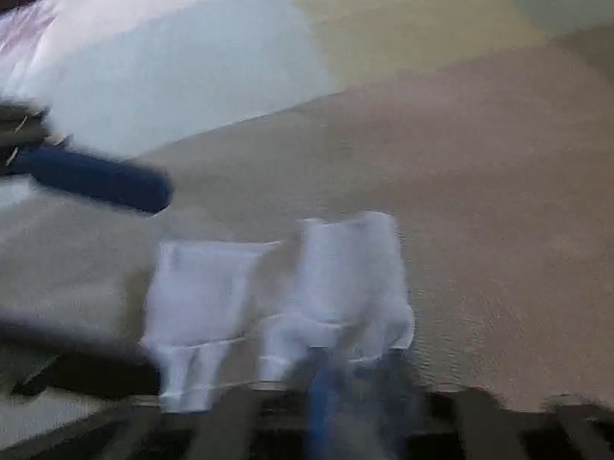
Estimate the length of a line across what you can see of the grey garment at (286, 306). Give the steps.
Physical size ≈ 9.2 cm
Endpoints: (144, 332), (405, 286)
Apparent size = √((405 - 144)² + (332 - 286)²) = 265 px
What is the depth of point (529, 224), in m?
0.203
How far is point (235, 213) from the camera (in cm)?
23.1
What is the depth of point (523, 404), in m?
0.157
